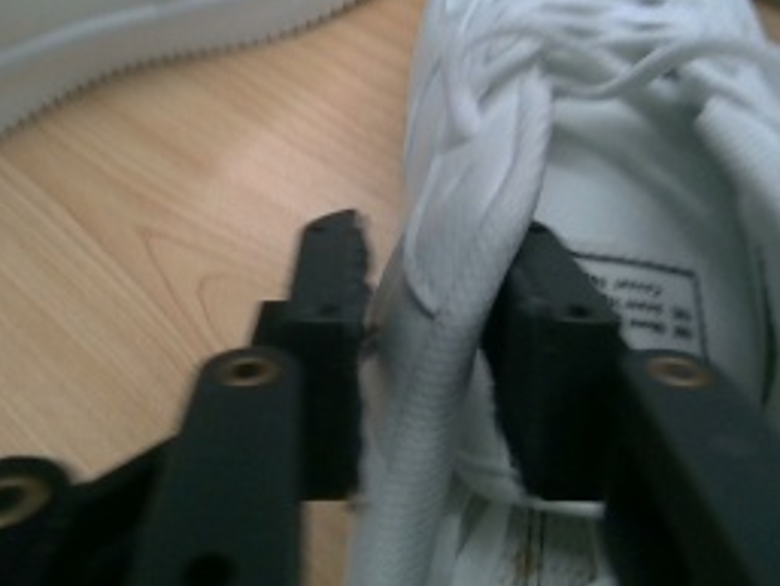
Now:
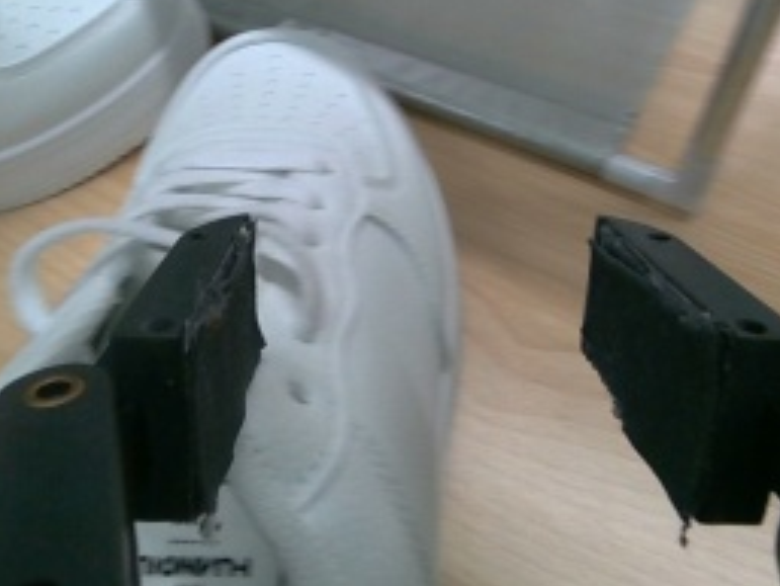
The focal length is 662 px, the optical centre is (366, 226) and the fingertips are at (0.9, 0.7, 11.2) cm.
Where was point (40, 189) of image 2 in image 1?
[276, 27]
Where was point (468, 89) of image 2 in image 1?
out of view
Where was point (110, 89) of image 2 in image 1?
out of view
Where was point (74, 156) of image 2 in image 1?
out of view
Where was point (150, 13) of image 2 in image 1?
out of view
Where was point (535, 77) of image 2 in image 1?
out of view
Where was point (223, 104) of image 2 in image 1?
out of view
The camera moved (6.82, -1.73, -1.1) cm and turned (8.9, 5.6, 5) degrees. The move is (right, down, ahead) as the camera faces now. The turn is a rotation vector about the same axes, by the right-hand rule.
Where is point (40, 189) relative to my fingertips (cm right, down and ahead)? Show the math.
Match in image 1: (276, 27)
Lens distortion: small
Corrected for the turn = (276, 27) rotated by (-8.9, -5.6, -5) degrees = (201, 143)
Parallax in x = 201 - 40 = 161 px
Pixels from centre = 201 - 366 = -165 px
Depth = (focal length × move right - pixels from centre × move ahead) / parallax = (662 × 6.82 - (-165) × (-1.1)) / 161 = (4514.84 - 181.5) / 161 = 4333.34 / 161 = 26.9 cm
Right of the camera = (x - centre x) × depth / focal length = (40 - 366) × 26.9 / 662 = -13.2 cm
Down from the camera = (y - centre y) × depth / focal length = (189 - 226) × 26.9 / 662 = -1.5 cm
Offset = (right, down, depth) - fingertips = (-13.2, -1.5, 26.9) - (0.9, 0.7, 11.2) = (-14.1, -2.2, 15.7) cm
Between the fingers? no
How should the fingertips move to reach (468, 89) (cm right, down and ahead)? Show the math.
Match in image 1: out of view, so can't triangulate
Depth ≈ 28.2 cm
Right of the camera = (x - centre x) × depth / focal length = (468 - 366) × 28.2 / 662 = 4.3 cm
Down from the camera = (y - centre y) × depth / focal length = (89 - 226) × 28.2 / 662 = -5.8 cm
Offset = (right, down, depth) - fingertips = (4.3, -5.8, 28.2) - (0.9, 0.7, 11.2) = (3.4, -6.5, 17.0) cm
Between the fingers? no
